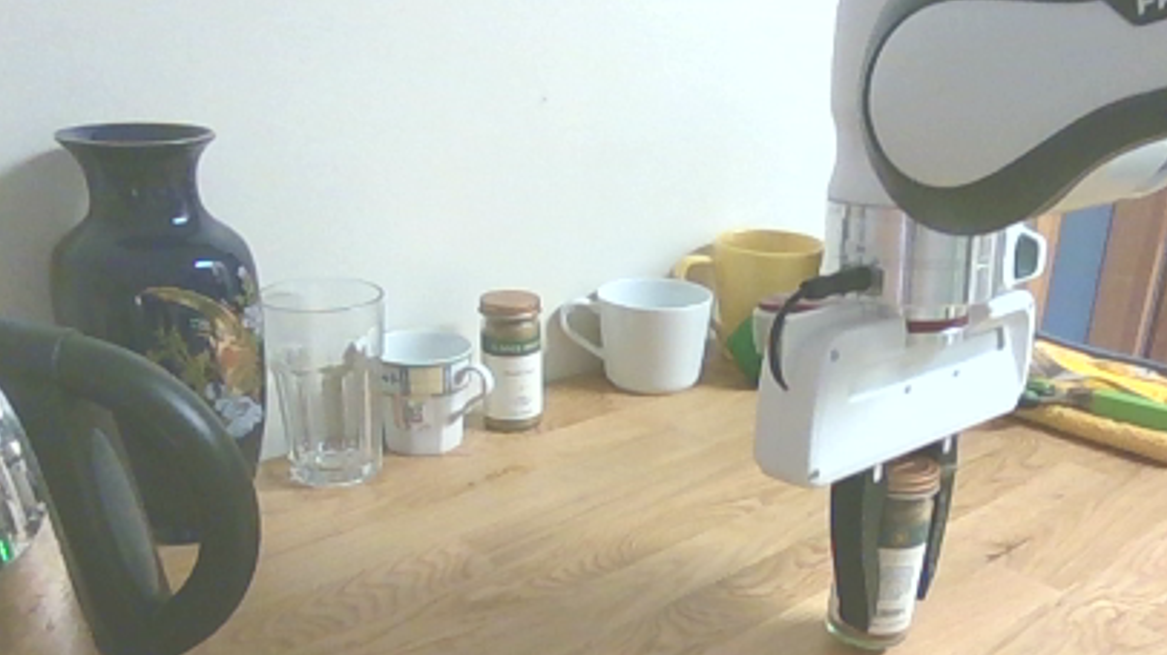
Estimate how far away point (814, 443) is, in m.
0.519
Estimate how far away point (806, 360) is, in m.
0.509
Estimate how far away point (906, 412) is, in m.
0.565
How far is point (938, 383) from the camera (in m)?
0.579
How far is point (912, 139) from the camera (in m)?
0.403
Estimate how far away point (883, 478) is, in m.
0.579
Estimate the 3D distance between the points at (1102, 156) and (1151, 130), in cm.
1.8
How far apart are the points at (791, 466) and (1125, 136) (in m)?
0.211
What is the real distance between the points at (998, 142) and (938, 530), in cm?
28.7
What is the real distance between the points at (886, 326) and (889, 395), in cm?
3.6
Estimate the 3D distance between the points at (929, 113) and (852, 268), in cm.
14.5
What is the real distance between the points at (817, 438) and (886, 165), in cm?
14.2
